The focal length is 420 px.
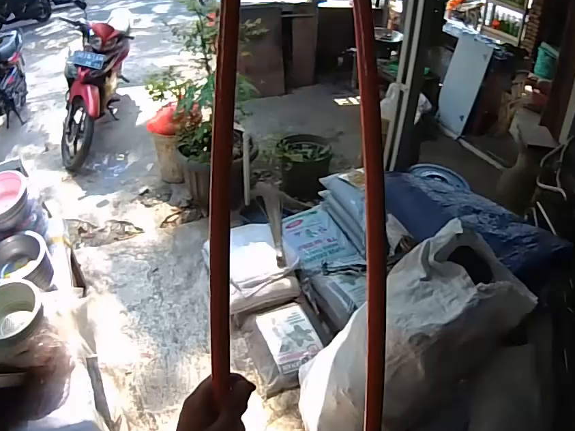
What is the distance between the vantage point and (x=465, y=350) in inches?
40.10

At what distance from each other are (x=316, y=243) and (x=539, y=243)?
1.079 meters

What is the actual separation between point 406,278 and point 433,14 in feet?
3.987

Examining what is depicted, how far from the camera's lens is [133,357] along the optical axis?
1652 millimetres

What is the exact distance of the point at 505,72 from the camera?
3.049m

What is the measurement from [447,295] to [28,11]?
31.305ft

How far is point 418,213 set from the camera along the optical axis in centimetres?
175.2

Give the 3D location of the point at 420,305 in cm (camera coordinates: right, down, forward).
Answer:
(35.7, 24.5, 107.7)

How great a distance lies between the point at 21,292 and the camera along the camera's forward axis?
1.119 m

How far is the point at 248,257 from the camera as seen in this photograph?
6.242 ft

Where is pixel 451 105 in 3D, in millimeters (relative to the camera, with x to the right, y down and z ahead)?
(1477, -986, 3497)

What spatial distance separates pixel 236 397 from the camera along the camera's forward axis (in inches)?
15.55

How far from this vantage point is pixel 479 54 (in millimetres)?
3077

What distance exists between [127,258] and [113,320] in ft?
1.366

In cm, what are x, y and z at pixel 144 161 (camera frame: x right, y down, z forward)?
(-105.0, -39.2, 294.7)

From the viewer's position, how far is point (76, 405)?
1060mm

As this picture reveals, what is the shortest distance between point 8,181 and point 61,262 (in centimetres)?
38.3
